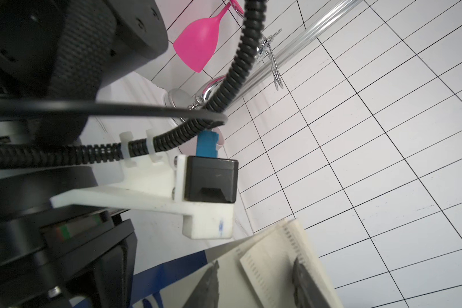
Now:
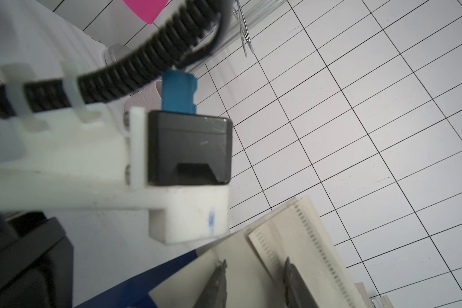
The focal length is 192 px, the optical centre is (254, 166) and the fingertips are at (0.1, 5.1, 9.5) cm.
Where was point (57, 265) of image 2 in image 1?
[129, 247]
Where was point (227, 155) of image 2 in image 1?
[234, 183]
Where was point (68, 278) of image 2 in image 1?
[133, 257]
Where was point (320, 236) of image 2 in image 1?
[309, 259]
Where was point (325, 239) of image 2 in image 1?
[314, 262]
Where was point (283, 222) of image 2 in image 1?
[272, 244]
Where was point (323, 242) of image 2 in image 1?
[312, 265]
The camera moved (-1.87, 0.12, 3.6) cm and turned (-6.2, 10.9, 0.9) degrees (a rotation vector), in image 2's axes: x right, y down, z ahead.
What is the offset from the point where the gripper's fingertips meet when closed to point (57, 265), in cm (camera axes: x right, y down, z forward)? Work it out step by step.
In image 1: (129, 247)
Lens distortion: small
Corrected for the turn = (129, 247) rotated by (6.2, -10.9, -0.9) degrees = (78, 236)
Parallax in y = 236 - 265 = -29 px
Pixels from centre = 236 - 166 = 70 px
Depth = (focal length * move down - pixels from centre * move ahead) / parallax = (192 * 0.12 - 70 * 3.6) / (-29) = (23.04 - 252) / (-29) = -228.96 / (-29) = 7.9 cm
Right of the camera ≈ -8.1 cm
Down from the camera ≈ 3.8 cm
Offset = (right, down, depth) - fingertips = (-8.1, 3.8, 7.9) - (0.1, 5.1, 9.5) = (-8.2, -1.3, -1.6) cm
Between the fingers? no
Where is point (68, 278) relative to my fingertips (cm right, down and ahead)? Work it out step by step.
In image 1: (133, 257)
Lens distortion: small
Corrected for the turn = (133, 257) rotated by (6.2, -10.9, -0.9) degrees = (84, 247)
Parallax in y = 247 - 278 = -31 px
Pixels from centre = 247 - 166 = 81 px
Depth = (focal length * move down - pixels from centre * move ahead) / parallax = (192 * 0.12 - 81 * 3.6) / (-31) = (23.04 - 291.6) / (-31) = -268.56 / (-31) = 8.7 cm
Right of the camera ≈ -8.4 cm
Down from the camera ≈ 4.8 cm
Offset = (right, down, depth) - fingertips = (-8.4, 4.8, 8.7) - (0.1, 5.1, 9.5) = (-8.5, -0.3, -0.8) cm
Between the fingers? no
